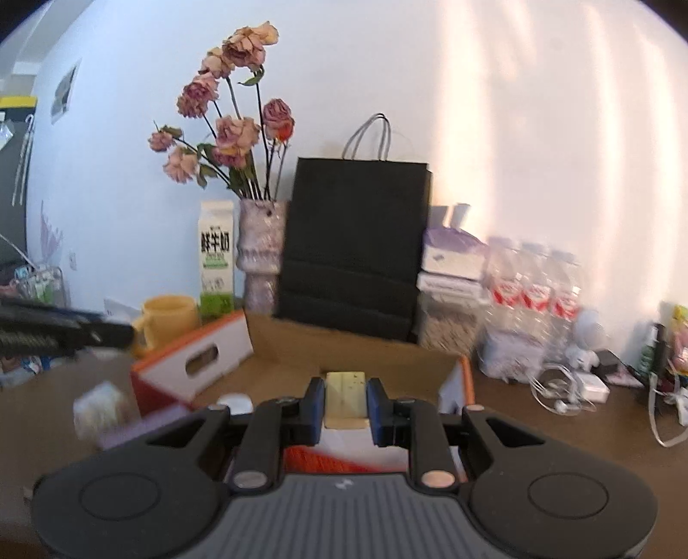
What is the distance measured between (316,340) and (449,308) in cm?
23.0

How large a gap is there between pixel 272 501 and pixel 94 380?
0.462m

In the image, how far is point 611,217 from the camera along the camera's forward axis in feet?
1.515

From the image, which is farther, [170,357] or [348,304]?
[348,304]

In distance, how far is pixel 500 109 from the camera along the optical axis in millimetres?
490

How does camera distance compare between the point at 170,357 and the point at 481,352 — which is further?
the point at 481,352

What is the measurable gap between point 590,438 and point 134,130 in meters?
1.472

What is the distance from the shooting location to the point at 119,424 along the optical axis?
244 millimetres

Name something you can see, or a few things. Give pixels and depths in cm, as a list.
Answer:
- pale yellow flat block (345, 398): 13.0 cm

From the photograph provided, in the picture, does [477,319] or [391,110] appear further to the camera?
[391,110]

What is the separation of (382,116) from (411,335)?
1.438 ft

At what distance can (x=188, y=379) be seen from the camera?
1.168 ft

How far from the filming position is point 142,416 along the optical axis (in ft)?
0.941

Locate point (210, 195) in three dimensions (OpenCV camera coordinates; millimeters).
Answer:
(-365, -313, 771)

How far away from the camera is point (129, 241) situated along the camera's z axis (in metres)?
0.949

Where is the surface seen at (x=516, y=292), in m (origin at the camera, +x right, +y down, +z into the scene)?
(0.318, -0.034, 0.535)

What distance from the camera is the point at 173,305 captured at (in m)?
0.495

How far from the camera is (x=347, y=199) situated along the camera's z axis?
0.540 metres
